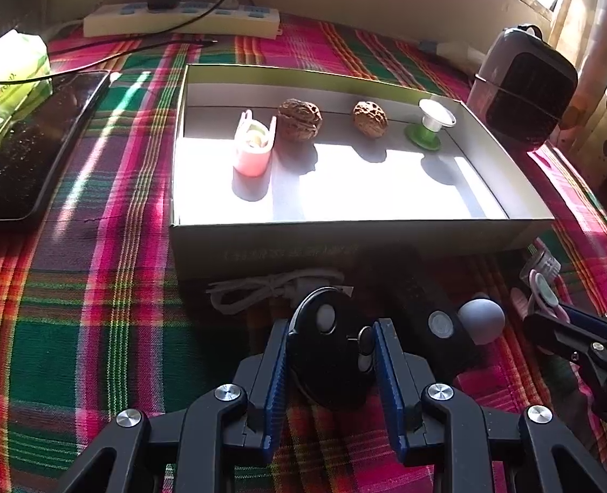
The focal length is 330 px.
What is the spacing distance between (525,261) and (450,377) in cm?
14.0

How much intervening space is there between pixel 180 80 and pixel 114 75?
67 millimetres

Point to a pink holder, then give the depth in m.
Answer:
(253, 146), 0.193 m

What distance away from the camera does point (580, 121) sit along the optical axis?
15.01 inches

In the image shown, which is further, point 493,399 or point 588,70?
point 588,70

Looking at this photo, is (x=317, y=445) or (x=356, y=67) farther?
(x=356, y=67)

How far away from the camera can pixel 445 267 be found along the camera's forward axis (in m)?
0.18

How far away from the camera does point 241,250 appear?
0.427 feet

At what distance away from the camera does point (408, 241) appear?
6.13 inches

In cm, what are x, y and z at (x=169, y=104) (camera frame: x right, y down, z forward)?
(-10.2, -10.5, 21.9)

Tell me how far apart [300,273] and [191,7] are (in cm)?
39.0

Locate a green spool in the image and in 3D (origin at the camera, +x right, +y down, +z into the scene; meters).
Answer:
(428, 123), at (0.100, -0.100, 0.243)

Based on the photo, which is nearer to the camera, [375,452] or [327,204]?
[375,452]

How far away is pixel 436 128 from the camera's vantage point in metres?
0.24

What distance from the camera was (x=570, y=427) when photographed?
5.02 inches

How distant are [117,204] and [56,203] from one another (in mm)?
41

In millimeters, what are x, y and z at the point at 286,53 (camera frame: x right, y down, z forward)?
(-22, -213, 324)

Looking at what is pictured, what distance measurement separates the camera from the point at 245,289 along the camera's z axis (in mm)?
139

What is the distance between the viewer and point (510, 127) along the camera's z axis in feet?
0.97
